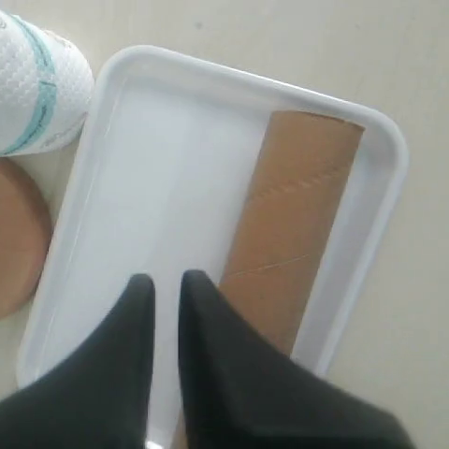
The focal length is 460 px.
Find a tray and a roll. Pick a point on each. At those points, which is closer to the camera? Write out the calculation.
Tray: pixel (175, 125), depth: about 29.7 cm
Roll: pixel (309, 150), depth: about 22.1 cm
Depths: 22.1 < 29.7
Closer: roll
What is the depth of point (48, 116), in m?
0.248
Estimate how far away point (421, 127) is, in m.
0.267
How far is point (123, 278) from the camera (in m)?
0.317
